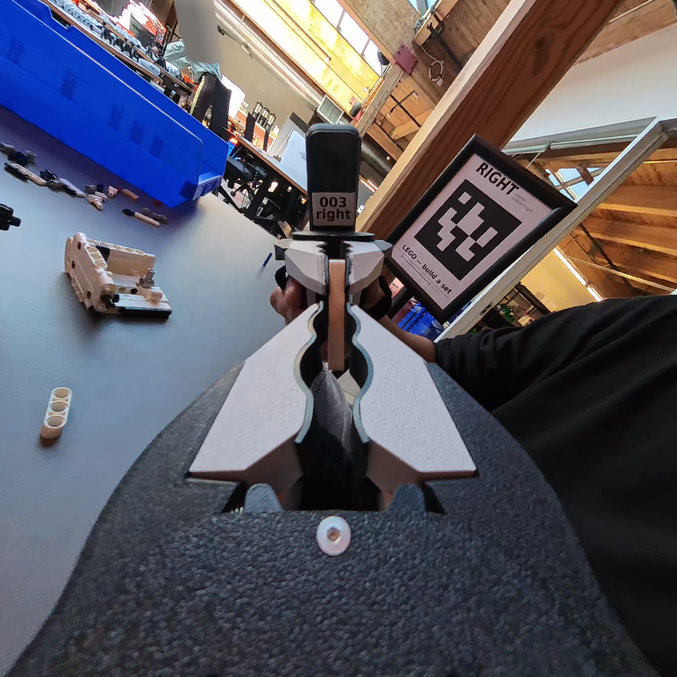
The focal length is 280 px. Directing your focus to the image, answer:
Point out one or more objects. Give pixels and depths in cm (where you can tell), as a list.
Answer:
- blue bin [102, 91]: 32.3 cm
- slim white lego beam [336, 315]: 13.8 cm
- part-built white lego assembly [113, 278]
- short white three-hole beam [56, 412]: 13.0 cm

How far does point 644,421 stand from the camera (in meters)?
0.25

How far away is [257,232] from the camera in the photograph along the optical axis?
58.9 cm

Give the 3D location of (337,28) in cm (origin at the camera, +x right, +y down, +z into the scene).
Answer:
(-0.9, -542.8, 497.7)

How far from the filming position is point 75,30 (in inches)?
16.67

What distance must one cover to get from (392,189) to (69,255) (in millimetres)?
734

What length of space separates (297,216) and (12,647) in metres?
3.71

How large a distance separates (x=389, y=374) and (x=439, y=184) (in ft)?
2.19

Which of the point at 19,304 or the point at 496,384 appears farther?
the point at 496,384

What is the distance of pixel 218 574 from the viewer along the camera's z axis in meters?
0.04

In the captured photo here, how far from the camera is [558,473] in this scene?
0.889ft

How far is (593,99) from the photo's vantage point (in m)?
2.34

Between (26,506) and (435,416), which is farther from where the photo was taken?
(26,506)

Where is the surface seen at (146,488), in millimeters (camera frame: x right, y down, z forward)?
(-41, 32, 60)

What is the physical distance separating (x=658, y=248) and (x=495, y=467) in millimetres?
6071

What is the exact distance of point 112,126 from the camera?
0.34 meters

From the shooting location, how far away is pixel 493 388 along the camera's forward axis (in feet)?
1.31

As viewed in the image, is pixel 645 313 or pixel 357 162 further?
pixel 645 313
